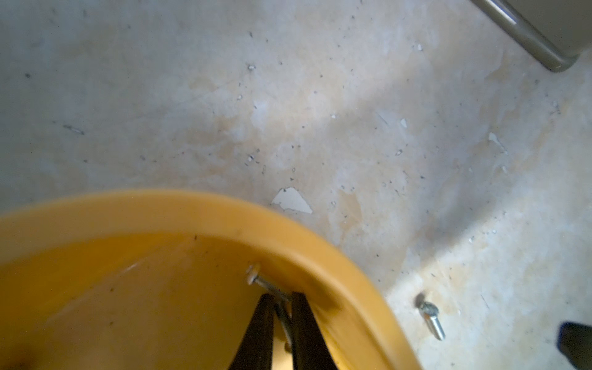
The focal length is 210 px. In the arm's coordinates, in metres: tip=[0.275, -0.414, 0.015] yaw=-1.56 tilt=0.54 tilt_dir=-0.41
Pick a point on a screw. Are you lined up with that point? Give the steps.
Screw: at (428, 309)
Spot straight below the gripper: (291, 301)
Offset right in the picture ≈ 0.077 m
Offset up in the picture ≈ -0.013 m
Picture right, in the arm's axes = (cos(yaw), sin(yaw)) = (cos(-1.56), sin(-1.56)) = (0.011, -1.000)
Picture up, in the arm's axes = (-sin(yaw), cos(yaw)) = (1.000, 0.011)
Move = offset right × picture right + offset up × picture up = 0.077 × (0.011, -1.000) + (-0.013) × (1.000, 0.011) = (-0.012, -0.077) m
New position = tip + move = (0.275, -0.414) + (-0.012, -0.077) = (0.263, -0.491) m
Distance to move = √((-0.012)² + (-0.077)²) = 0.078 m
Lined up (within 0.02 m)? 0.078 ≥ 0.02, so no
